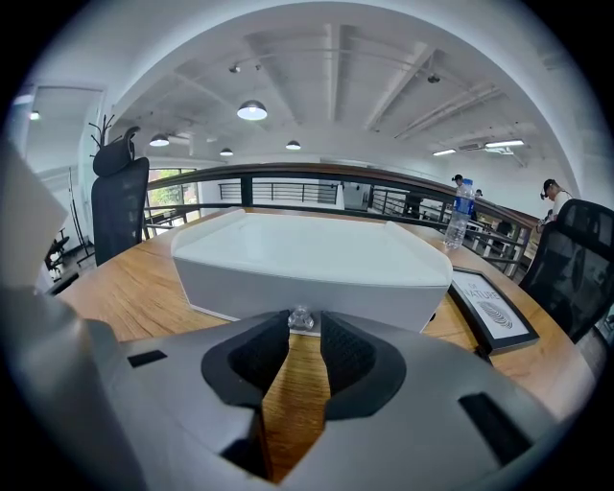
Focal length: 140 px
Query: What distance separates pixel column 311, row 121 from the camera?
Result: 450.7 centimetres
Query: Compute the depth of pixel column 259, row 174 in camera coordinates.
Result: 70.9 centimetres
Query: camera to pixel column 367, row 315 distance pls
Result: 10.4 centimetres
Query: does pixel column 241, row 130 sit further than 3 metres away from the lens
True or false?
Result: True
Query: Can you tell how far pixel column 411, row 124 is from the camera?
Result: 327.4 centimetres
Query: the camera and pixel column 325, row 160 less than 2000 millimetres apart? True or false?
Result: False
